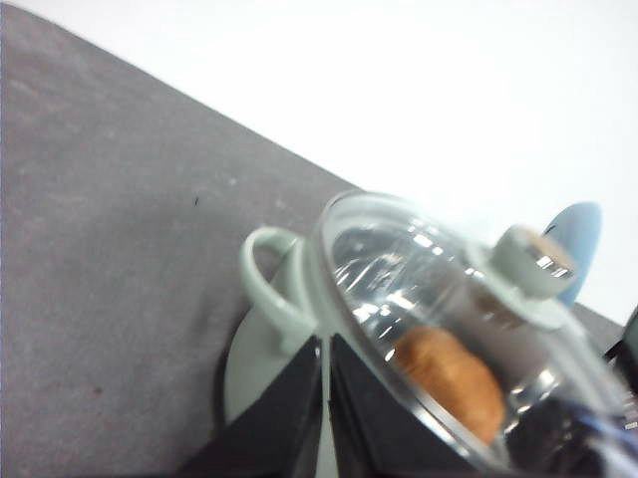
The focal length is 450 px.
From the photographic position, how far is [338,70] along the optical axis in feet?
2.32

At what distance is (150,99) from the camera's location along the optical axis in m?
0.64

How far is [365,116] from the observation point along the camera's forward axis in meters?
0.75

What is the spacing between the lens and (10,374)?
0.820ft

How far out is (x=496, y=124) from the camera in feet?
2.50

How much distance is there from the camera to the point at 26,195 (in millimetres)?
366

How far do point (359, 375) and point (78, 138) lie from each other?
1.551ft

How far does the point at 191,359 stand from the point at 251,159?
39.1 centimetres

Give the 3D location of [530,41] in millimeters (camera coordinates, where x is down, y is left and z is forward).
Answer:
(-301, -304, 695)

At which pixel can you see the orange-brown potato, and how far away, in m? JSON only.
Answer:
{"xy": [451, 378], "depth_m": 0.291}

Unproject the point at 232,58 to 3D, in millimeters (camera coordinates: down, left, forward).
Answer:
(-276, 151, 695)

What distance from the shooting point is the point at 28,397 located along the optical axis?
24.5 centimetres

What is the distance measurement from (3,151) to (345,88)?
47.9 cm

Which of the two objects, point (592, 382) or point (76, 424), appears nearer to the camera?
point (76, 424)

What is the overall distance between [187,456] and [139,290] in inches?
5.37

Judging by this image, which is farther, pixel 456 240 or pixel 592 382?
pixel 456 240

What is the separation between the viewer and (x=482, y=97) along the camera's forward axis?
73.7cm

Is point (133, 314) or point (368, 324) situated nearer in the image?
point (133, 314)
